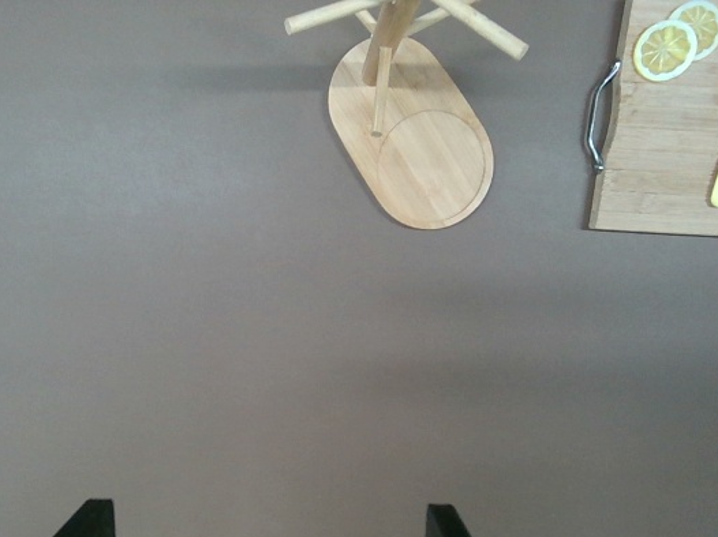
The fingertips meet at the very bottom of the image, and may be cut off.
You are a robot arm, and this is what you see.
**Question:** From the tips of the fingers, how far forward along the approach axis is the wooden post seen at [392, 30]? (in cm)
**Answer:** 26.4 cm.

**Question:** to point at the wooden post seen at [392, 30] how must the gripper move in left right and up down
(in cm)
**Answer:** Right by 7.7 cm, then up by 27.3 cm.

